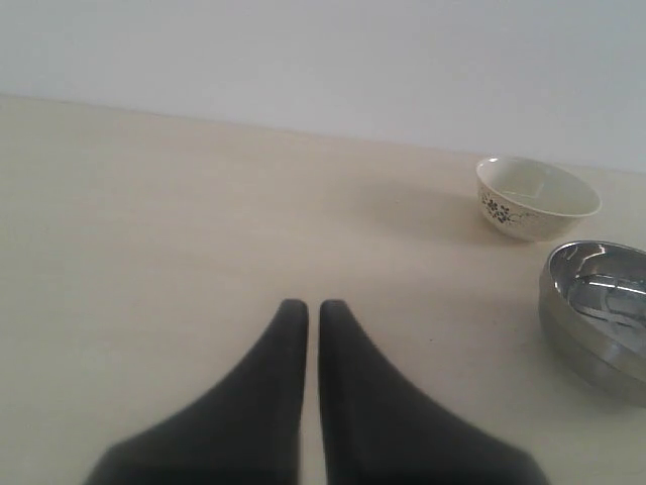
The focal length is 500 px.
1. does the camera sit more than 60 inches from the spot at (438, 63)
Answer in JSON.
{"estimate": false}
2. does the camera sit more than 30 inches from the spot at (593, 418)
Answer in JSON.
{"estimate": false}
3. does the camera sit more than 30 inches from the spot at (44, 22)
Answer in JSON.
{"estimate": false}
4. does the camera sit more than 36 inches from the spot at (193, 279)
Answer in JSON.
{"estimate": false}
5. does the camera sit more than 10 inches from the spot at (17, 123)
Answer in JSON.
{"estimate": true}
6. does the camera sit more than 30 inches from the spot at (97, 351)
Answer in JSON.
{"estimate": false}
